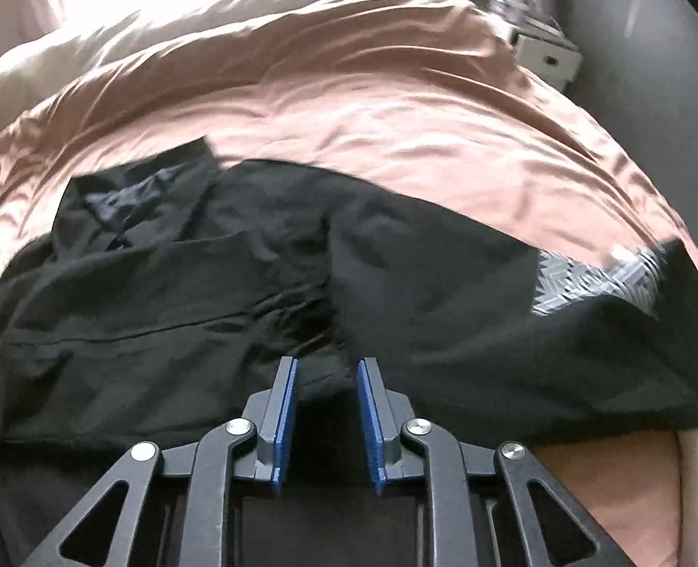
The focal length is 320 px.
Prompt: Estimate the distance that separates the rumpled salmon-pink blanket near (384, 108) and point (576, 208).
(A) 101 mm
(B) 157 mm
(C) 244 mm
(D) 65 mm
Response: C

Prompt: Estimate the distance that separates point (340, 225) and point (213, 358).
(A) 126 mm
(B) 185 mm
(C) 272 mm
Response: A

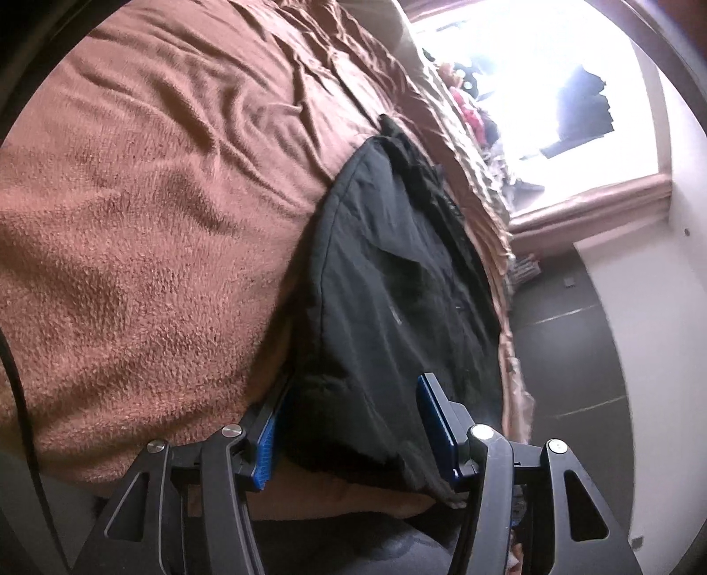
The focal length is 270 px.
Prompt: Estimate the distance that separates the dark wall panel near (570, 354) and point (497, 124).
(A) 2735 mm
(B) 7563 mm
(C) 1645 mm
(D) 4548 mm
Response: C

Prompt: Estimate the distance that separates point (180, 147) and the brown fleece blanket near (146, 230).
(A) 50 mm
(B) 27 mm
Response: A

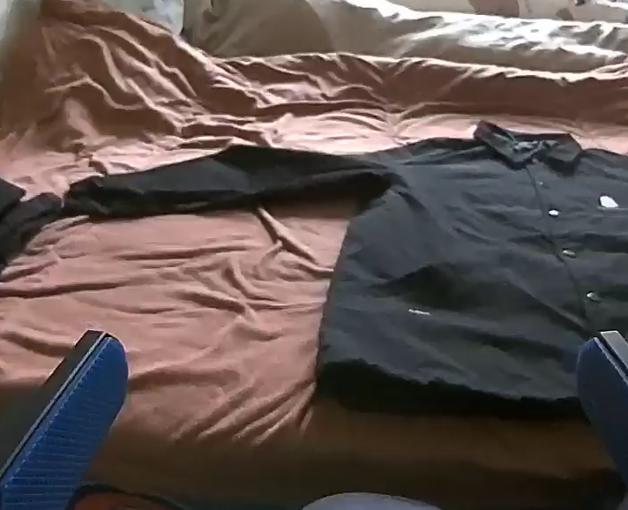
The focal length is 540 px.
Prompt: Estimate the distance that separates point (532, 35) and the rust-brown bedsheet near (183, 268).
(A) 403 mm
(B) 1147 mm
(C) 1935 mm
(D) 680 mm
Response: B

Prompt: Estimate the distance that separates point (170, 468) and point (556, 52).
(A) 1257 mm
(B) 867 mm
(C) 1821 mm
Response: A

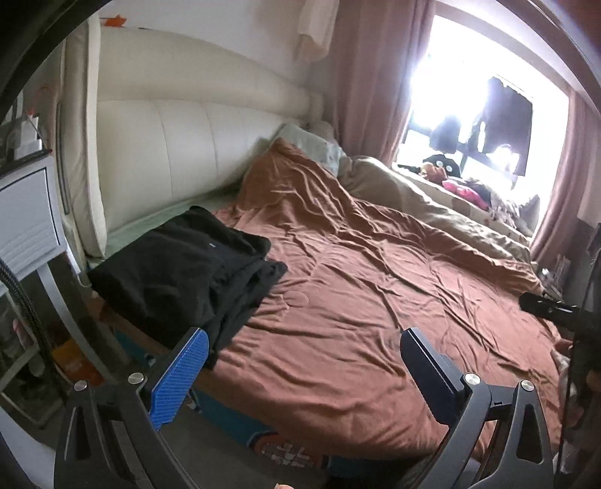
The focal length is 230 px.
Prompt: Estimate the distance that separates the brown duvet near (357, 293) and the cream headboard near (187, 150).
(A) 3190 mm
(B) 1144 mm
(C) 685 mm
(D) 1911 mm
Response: C

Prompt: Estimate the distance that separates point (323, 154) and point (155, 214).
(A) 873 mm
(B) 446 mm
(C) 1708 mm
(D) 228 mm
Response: A

